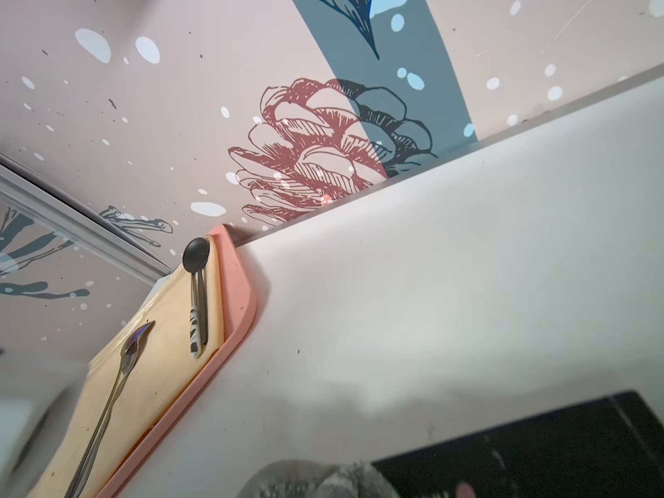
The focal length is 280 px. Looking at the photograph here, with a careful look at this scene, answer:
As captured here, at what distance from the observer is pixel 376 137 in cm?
27.8

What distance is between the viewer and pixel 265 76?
0.840ft

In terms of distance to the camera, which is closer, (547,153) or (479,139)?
(547,153)

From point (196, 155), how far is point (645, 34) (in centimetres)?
40.8

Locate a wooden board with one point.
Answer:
(155,345)

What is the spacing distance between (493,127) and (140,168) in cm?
42.7

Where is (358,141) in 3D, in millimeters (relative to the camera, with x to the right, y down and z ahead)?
(27, -102, 284)

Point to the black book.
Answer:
(565, 453)

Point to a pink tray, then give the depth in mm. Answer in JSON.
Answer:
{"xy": [238, 293], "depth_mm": 300}

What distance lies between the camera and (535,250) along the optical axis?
16.0cm

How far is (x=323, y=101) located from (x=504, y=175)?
6.55 inches

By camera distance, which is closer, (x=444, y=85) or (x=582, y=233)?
(x=582, y=233)

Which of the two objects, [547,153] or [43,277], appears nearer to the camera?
[547,153]

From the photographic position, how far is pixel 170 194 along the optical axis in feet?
1.331

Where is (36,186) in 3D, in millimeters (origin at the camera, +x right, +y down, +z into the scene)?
(-491, -97, 467)

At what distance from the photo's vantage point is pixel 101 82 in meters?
0.297

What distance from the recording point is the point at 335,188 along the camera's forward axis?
1.083ft

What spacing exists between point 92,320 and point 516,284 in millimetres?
746

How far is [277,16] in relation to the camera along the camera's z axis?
0.221m

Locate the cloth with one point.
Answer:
(306, 481)

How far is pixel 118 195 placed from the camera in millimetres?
442
